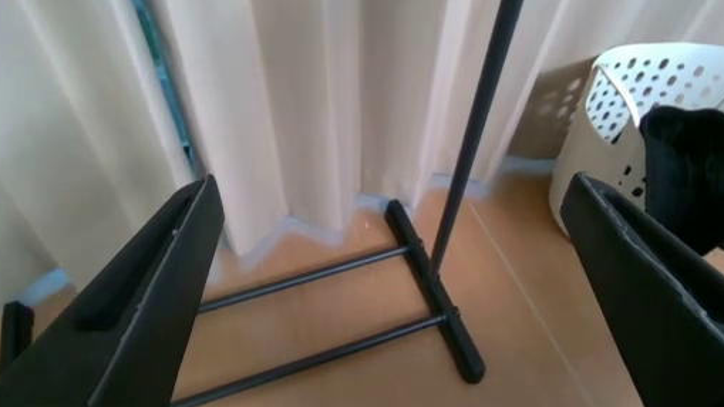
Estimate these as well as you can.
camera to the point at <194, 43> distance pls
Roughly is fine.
59 cm
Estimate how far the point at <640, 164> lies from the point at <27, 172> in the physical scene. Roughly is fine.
93 cm
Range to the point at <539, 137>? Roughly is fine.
109 cm
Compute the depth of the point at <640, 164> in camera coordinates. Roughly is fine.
76 cm
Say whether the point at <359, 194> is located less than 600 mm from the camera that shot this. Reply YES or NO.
NO
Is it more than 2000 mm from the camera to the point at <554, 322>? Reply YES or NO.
NO
